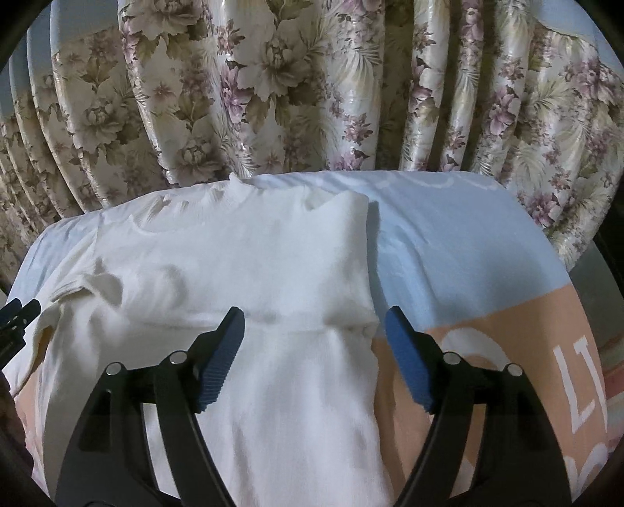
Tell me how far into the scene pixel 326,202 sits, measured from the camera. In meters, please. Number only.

0.252

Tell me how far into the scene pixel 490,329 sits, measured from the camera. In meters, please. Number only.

0.163

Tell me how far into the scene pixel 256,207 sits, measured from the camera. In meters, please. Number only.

0.272

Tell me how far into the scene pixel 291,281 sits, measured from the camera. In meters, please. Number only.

0.202

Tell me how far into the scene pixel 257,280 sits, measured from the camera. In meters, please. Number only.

0.207

